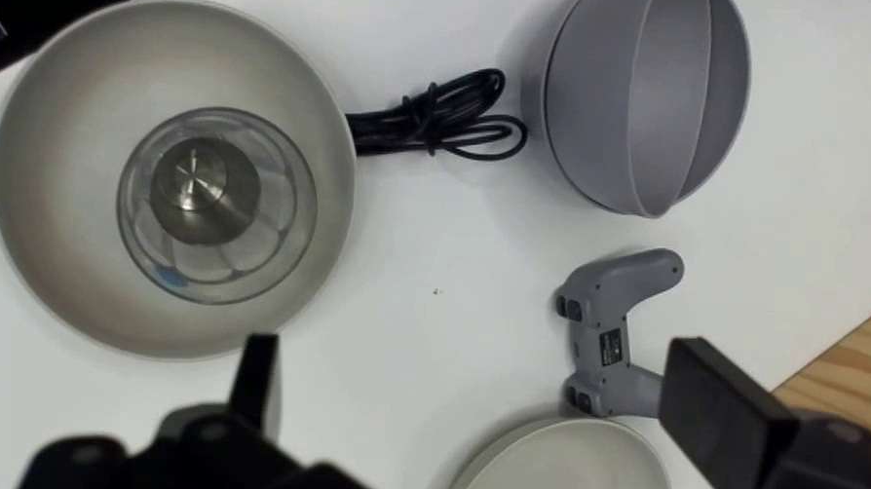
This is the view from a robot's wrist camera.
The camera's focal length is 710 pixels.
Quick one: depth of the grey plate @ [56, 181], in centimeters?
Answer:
Somewhere near 44.9 centimeters.
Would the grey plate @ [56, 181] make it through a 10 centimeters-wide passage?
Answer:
no
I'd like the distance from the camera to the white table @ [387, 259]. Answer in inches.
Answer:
Estimated at 21.3 inches.
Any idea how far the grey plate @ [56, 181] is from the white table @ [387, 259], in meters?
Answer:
approx 0.238 meters
